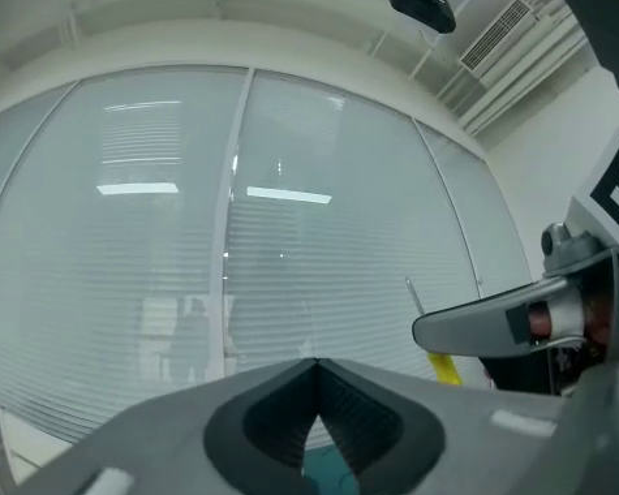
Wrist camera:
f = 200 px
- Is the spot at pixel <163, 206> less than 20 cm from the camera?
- no
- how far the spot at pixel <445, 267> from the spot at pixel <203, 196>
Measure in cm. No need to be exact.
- It's about 89 cm.
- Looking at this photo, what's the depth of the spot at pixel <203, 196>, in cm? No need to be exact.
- 51 cm, roughly.
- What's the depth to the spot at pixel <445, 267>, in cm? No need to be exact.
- It's roughly 70 cm from the lens.
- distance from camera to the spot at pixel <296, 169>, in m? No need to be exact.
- It's 0.64 m away.
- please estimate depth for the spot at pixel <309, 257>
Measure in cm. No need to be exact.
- Close to 55 cm.
